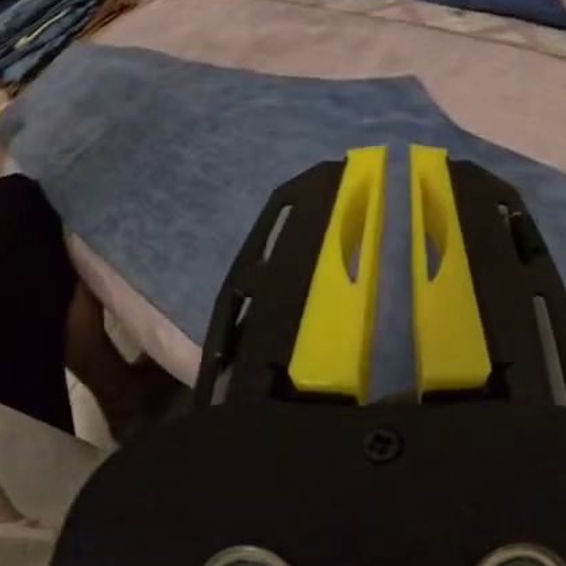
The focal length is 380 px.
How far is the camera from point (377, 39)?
0.702 metres

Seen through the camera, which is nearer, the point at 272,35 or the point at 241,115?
the point at 241,115

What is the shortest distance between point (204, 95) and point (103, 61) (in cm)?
48.5

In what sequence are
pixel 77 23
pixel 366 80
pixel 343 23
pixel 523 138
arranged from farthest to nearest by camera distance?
pixel 77 23 > pixel 343 23 > pixel 366 80 > pixel 523 138

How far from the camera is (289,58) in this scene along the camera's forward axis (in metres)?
0.740

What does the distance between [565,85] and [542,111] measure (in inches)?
4.13

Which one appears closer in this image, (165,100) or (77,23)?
(165,100)

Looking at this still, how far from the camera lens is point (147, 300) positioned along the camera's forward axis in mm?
577

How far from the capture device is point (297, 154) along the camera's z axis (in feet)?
1.938

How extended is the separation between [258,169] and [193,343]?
0.919 feet

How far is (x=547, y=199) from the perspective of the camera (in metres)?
0.403

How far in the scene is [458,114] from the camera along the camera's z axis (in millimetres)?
552

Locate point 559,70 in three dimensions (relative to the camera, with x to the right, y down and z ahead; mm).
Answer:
(537, -396, 526)

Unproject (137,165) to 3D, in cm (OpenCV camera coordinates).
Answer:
(-28.4, -19.9, 69.4)

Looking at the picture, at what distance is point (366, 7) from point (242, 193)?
2.114 feet

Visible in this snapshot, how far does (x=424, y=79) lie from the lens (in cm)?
61.0

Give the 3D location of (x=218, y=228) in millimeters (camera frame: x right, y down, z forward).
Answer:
(-97, -76, 576)

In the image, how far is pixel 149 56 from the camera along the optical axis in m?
0.891

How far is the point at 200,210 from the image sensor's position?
603 millimetres

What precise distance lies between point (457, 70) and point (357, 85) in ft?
0.692

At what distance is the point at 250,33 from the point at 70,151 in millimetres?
520

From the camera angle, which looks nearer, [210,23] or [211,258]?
[211,258]

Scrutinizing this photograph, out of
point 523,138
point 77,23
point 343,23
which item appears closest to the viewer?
point 523,138
